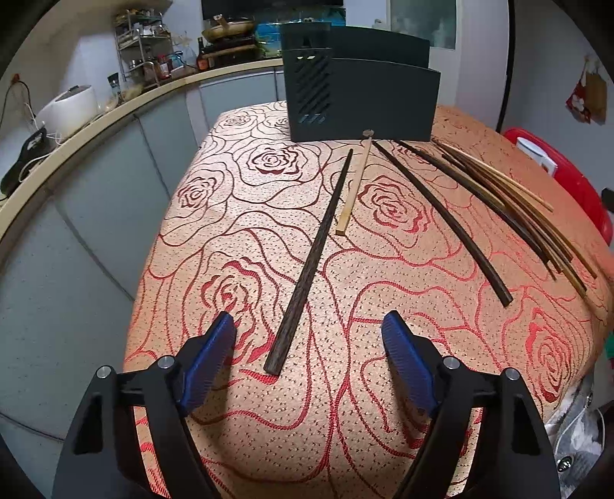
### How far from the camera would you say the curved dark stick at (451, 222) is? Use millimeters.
169 mm.

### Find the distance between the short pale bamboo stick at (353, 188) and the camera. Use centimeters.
20.0 cm.

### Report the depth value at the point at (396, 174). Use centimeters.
22.4 cm.

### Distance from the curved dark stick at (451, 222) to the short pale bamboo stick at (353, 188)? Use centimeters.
9.1 cm.

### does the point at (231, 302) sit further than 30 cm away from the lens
No.

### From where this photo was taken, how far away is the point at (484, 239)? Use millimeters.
158 mm.

